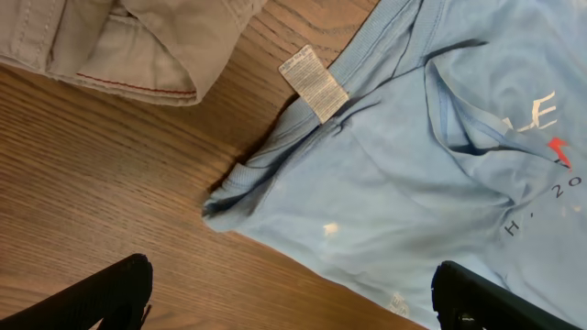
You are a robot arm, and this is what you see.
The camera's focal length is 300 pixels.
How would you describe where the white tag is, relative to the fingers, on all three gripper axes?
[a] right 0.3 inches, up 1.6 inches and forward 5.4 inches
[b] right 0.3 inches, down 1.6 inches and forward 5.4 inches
a
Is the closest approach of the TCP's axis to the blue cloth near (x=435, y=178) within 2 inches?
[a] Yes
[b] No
b
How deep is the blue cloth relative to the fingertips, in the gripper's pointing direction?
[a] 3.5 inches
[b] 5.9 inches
b
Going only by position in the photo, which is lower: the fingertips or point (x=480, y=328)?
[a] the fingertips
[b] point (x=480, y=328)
b
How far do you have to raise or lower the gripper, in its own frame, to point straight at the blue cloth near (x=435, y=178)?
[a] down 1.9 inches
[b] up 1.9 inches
a
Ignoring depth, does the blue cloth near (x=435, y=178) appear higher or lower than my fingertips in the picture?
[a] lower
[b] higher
b
